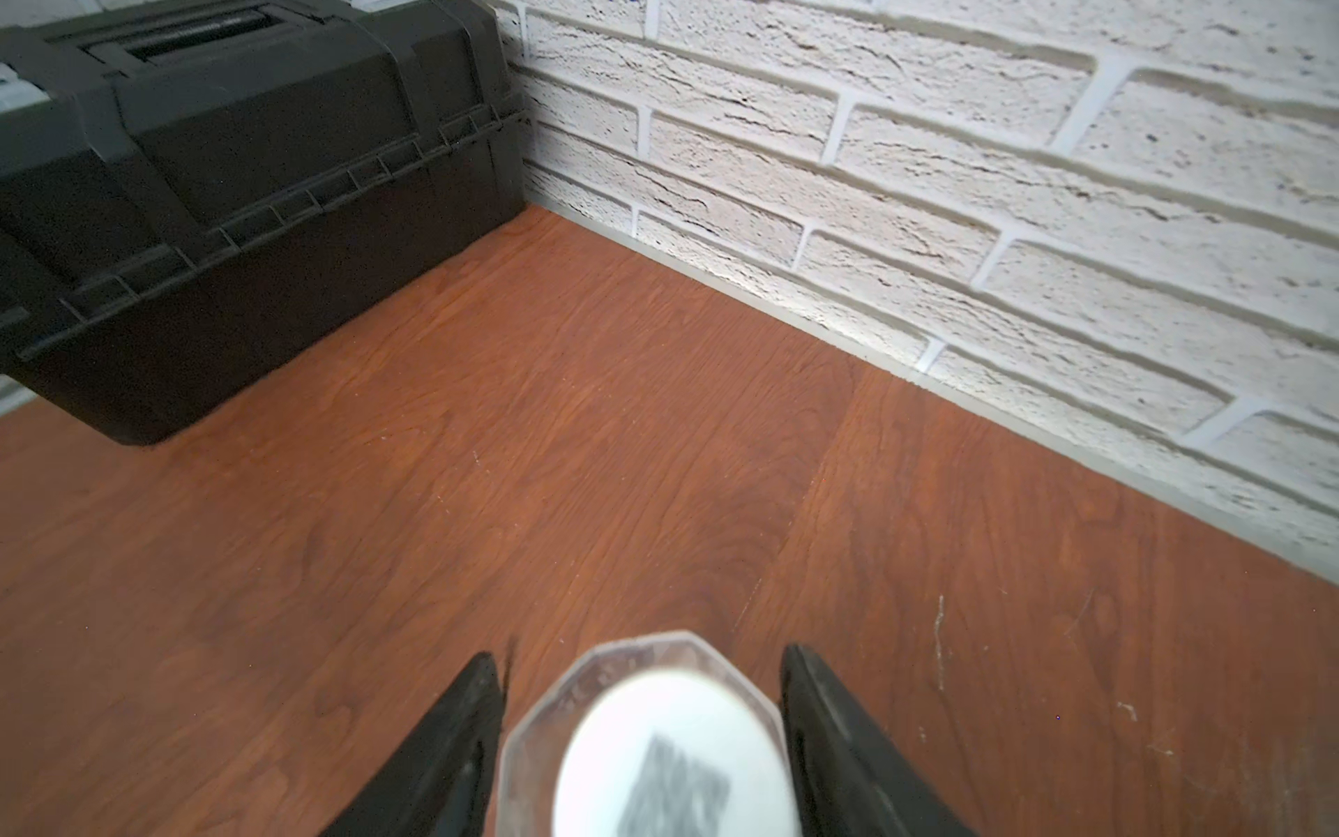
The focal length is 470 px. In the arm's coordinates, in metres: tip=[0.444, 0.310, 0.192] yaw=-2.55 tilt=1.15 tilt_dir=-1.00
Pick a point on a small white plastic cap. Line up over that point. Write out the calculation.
Small white plastic cap: pixel (674, 755)
Going straight down, the gripper lands at: (648, 678)
Offset right in the image ≈ 0.003 m
Offset up in the image ≈ -0.013 m
Image right, in the arm's axes = (cos(yaw), sin(yaw)) = (cos(-2.55), sin(-2.55)) = (-0.830, -0.558)
Image up, in the arm's axes = (-sin(yaw), cos(yaw)) = (0.558, -0.830)
Move = offset right * image right + offset up * image up = 0.003 * (-0.830, -0.558) + (-0.013) * (0.558, -0.830) = (-0.010, 0.009) m
Goal = tip + move = (0.444, 0.310) + (-0.010, 0.009) = (0.434, 0.319) m
Length of the move = sqrt((-0.010)^2 + 0.009^2) = 0.013 m
Already lined up (within 0.02 m)? 0.013 < 0.02, so yes
